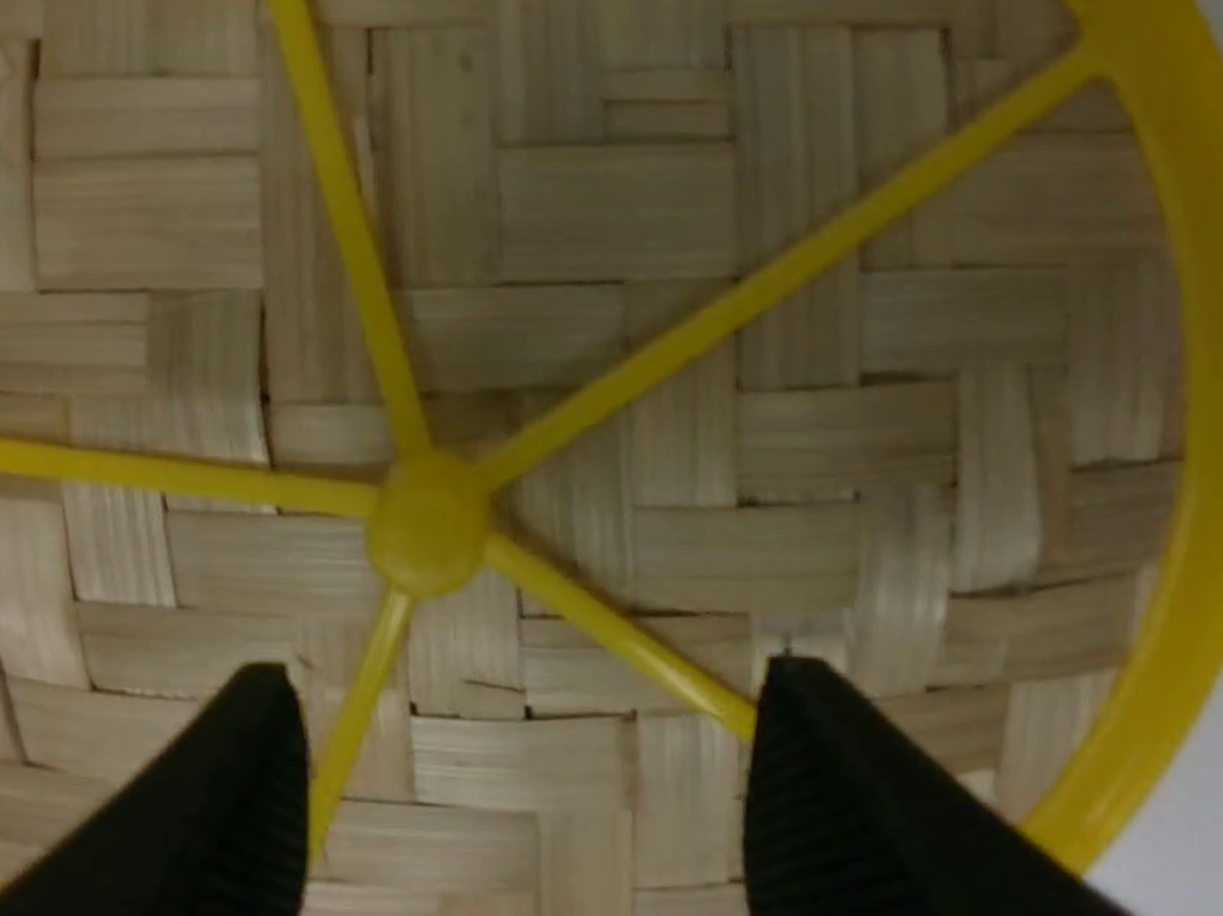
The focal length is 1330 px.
Q1. Can the hand, opened 2.7 centimeters, get around the hub? Yes or no?
A1. yes

Q2. Need depth of the hub from the camera.
A2. 17.5 centimeters

